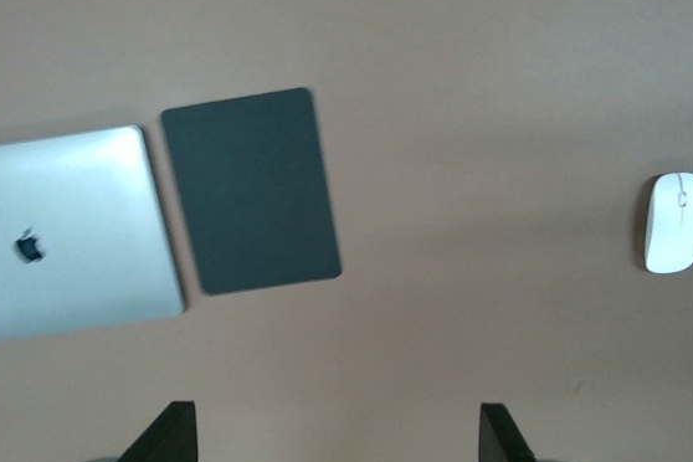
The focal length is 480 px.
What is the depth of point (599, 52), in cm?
49.2
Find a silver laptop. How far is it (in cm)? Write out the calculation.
Location: (70, 250)
Opposite edges: (48, 139), (75, 328)
Apparent size = √((75 - 48)² + (328 - 139)²) = 191 px
Physical size ≈ 21.3 cm
Depth = focal length × physical size / apparent size = 480 × 21.3 / 191 = 53.5 cm
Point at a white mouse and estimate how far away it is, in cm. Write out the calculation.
Location: (677, 206)
Opposite edges: (672, 272), (680, 172)
Apparent size = √((680 - 672)² + (272 - 172)²) = 100 px
Physical size ≈ 11.2 cm
Depth = focal length × physical size / apparent size = 480 × 11.2 / 100 = 53.8 cm
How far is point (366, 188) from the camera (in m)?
0.523
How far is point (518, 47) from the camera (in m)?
0.490
